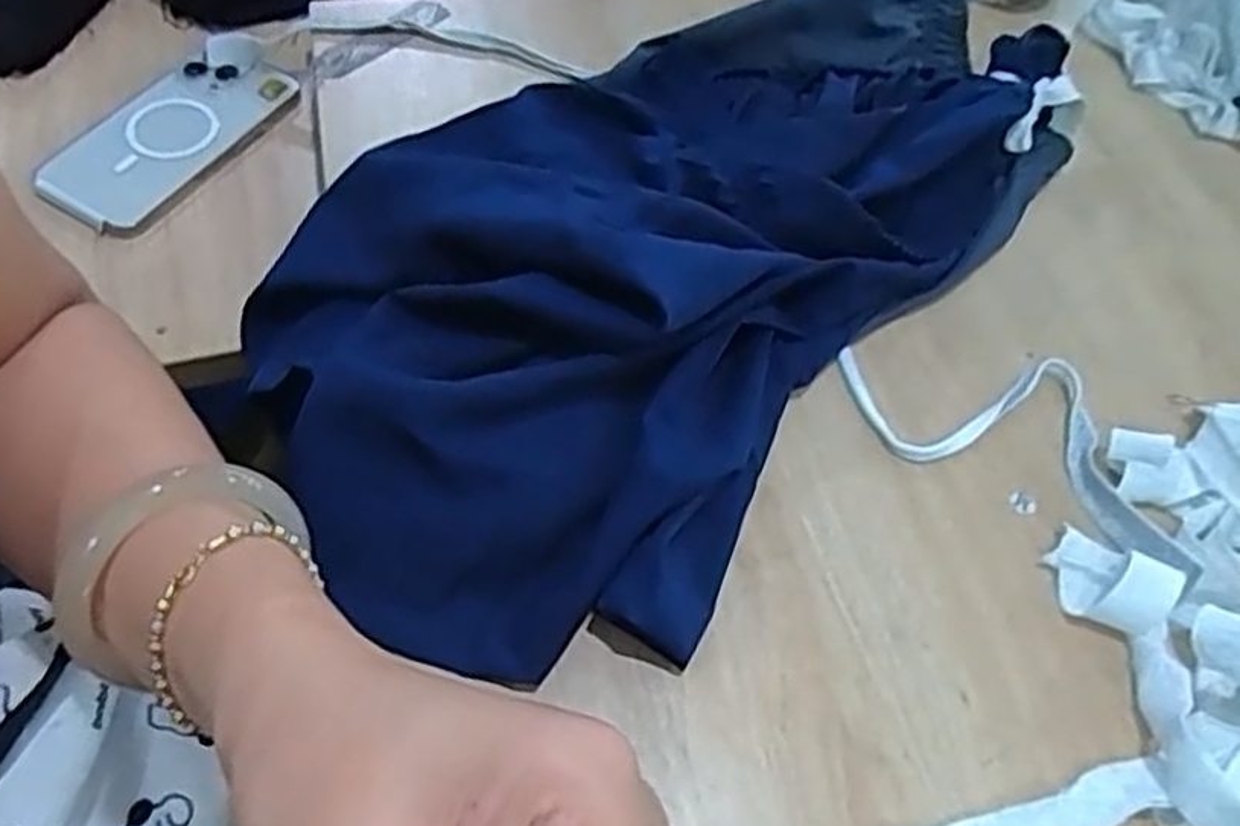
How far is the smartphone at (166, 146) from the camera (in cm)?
61.7
